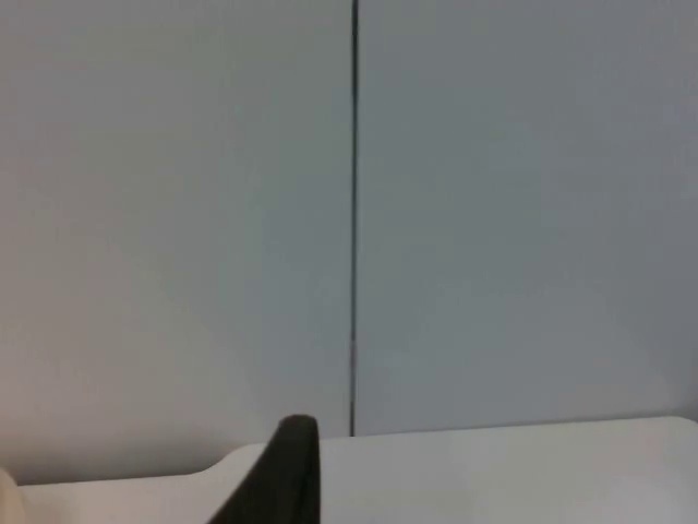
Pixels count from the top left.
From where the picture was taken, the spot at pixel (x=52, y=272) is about 20 in away.
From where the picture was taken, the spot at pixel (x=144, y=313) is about 21 in away.
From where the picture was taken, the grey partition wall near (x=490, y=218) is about 20 in away.
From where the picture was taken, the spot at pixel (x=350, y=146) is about 18 in away.
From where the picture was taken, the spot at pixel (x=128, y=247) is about 20 in away.
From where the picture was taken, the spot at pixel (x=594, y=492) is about 25 in away.
